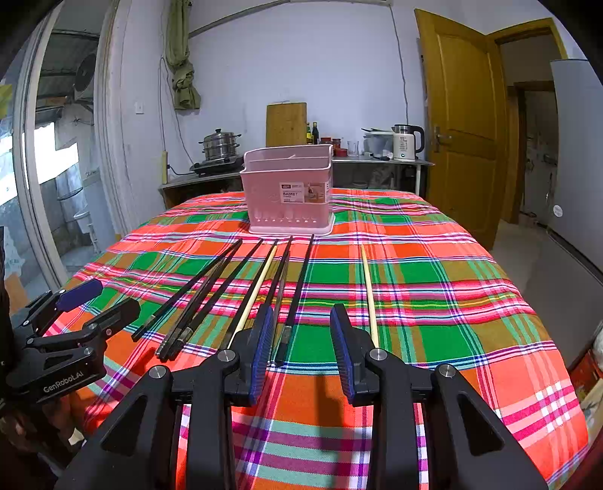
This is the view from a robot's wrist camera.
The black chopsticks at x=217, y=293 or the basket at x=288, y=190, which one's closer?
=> the black chopsticks
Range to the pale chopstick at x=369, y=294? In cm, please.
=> 23.1 cm
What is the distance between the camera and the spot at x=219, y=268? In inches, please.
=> 11.9 in
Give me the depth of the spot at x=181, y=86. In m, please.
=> 1.325 m
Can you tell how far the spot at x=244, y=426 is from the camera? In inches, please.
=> 4.6 in
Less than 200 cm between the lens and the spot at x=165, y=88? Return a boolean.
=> true
